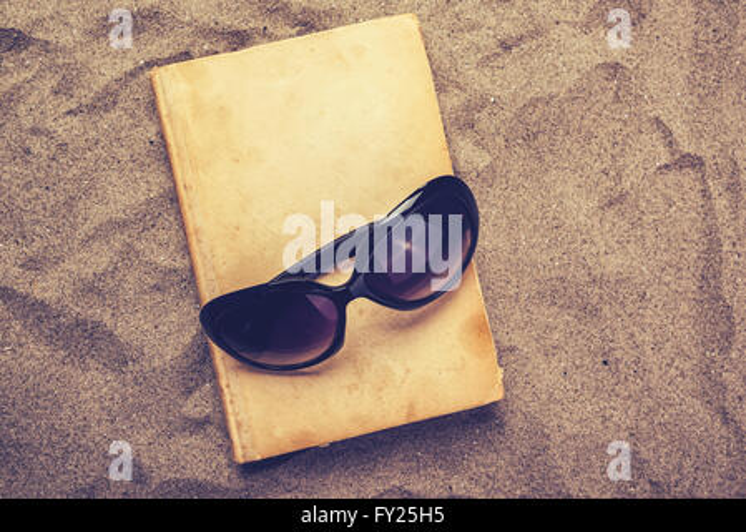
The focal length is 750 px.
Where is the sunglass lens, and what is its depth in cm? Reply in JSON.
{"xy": [279, 328], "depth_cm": 37.1}
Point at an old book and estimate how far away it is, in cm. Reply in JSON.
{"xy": [301, 165], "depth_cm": 37.7}
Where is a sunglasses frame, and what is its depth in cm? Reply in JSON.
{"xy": [353, 283], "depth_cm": 36.7}
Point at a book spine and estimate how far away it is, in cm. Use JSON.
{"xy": [200, 258], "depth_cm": 38.1}
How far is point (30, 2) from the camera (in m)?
0.41
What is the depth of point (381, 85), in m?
0.38
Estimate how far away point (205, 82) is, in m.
0.38
